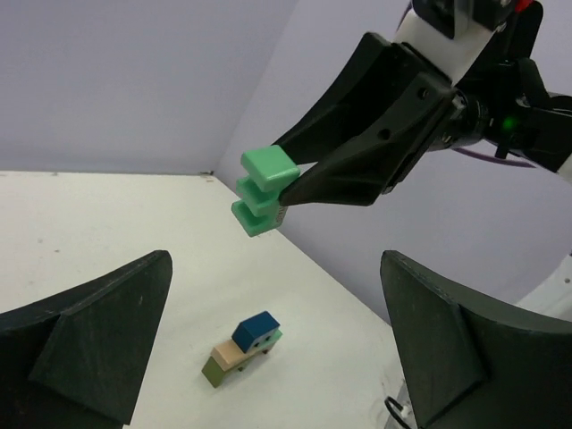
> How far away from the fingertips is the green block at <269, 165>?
The green block at <269, 165> is 4.2 in away.
